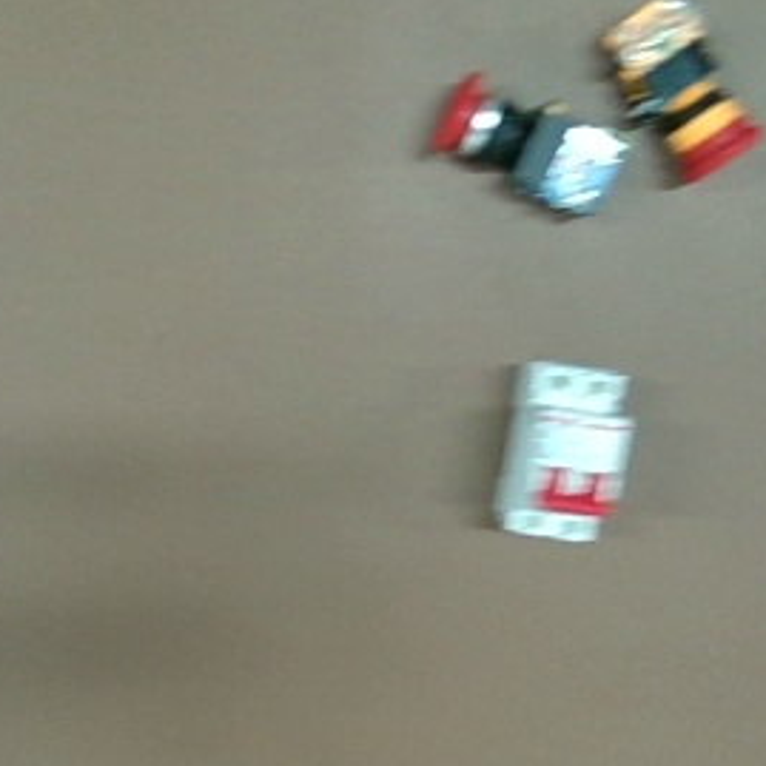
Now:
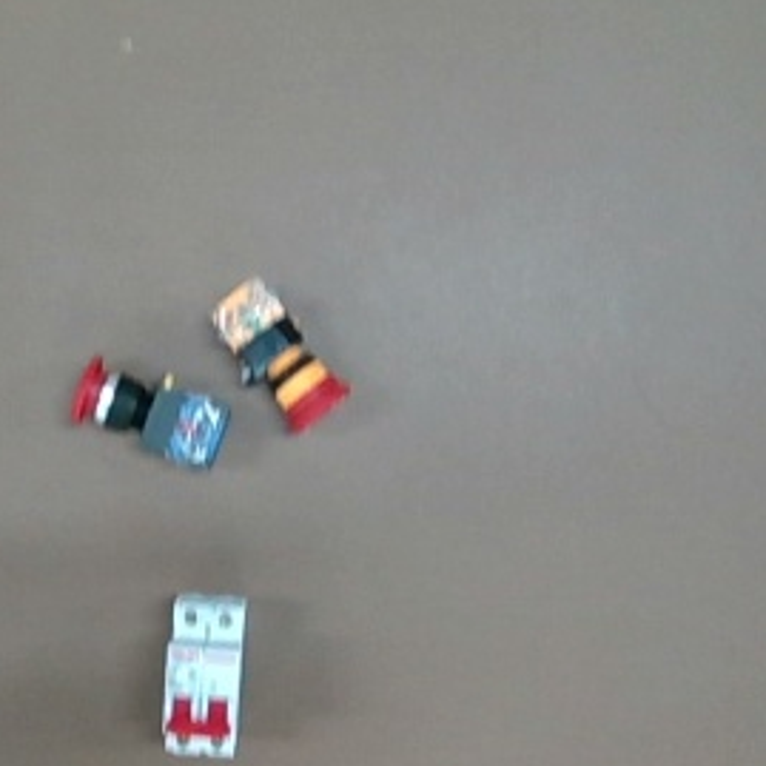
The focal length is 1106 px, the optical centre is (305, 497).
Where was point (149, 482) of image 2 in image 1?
[515, 230]
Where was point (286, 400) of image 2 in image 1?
[682, 143]
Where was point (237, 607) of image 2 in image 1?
[608, 377]
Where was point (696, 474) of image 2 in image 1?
out of view
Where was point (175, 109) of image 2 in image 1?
out of view
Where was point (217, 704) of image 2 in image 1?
[598, 476]
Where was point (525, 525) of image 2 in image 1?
out of view
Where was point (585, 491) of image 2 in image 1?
out of view
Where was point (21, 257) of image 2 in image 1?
out of view
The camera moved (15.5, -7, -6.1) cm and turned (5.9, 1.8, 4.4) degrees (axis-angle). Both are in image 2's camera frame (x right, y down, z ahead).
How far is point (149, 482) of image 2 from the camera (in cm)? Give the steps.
Same point in image 1: (515, 230)
Lens distortion: small
Corrected for the turn = (515, 230) rotated by (-5.9, -1.8, -4.4) degrees = (459, 335)
Parallax in x = 459 - 149 = 310 px
Pixels from centre = 459 - 305 = 154 px
Depth = (focal length × move right - pixels from centre × move ahead) / parallax = (1106 × 15.5 - 154 × (-6.1)) / 310 = (17143 - (-939.4)) / 310 = 18082.4 / 310 = 58.3 cm
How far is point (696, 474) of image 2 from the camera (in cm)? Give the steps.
Same point in image 1: out of view, so can't triangulate
Depth ≈ 59.5 cm
